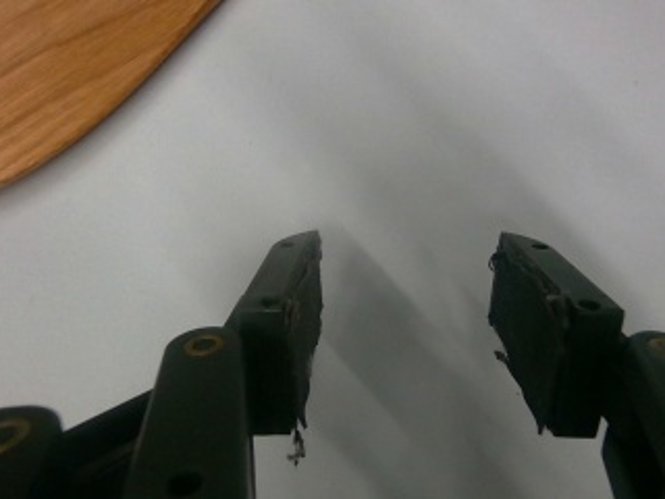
Say the depth of the spot at (192, 260). (in inches) Answer in a sentence. Answer: It's 4.9 in away.
Ranking the spot at (503, 429) and the spot at (248, 379) by distance from the camera, which comes out farther? Answer in a sentence. Answer: The spot at (503, 429) is further away.
The spot at (248, 379) and the spot at (57, 308): distance, in inches? Tell me briefly. Answer: About 3.1 in, straight-line.
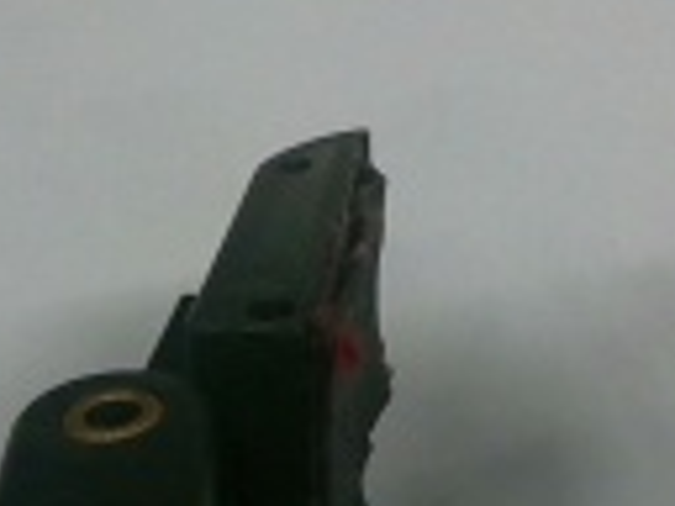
Say the depth of the spot at (524, 455). (in inches) Answer in a sentence. Answer: It's 4.9 in away.
Ranking the spot at (313, 76) and the spot at (413, 329) by distance from the camera, which comes out farther? Answer in a sentence. Answer: The spot at (313, 76) is further away.
The spot at (614, 324) and the spot at (587, 50): distance, in inches? Tell me briefly. Answer: About 1.9 in, straight-line.
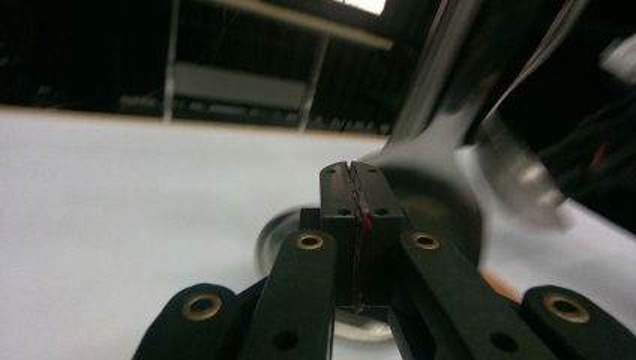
Say the depth of the spot at (573, 285). (in inches) Answer in a sentence. Answer: It's 13.0 in away.
Ranking the spot at (351, 273) and the spot at (98, 243) by distance from the camera, which comes out farther? Answer in a sentence. Answer: The spot at (98, 243) is further away.
The spot at (573, 285) and the spot at (207, 29): distance, in inches? Tell me briefly. Answer: About 63.8 in, straight-line.
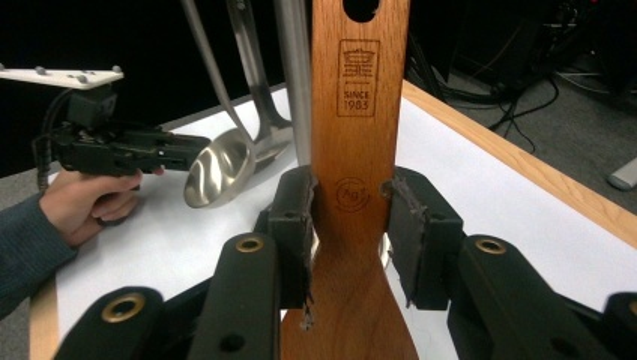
Say the depth of the spot at (179, 330). (in inches) Answer in a sentence. Answer: It's 2.4 in away.
Ranking the spot at (476, 339) and the spot at (218, 146) by distance from the camera, which comes out farther? Answer in a sentence. Answer: The spot at (218, 146) is further away.
The spot at (179, 330) and the spot at (425, 110): distance, in inches? Tell me briefly. Answer: About 20.1 in, straight-line.
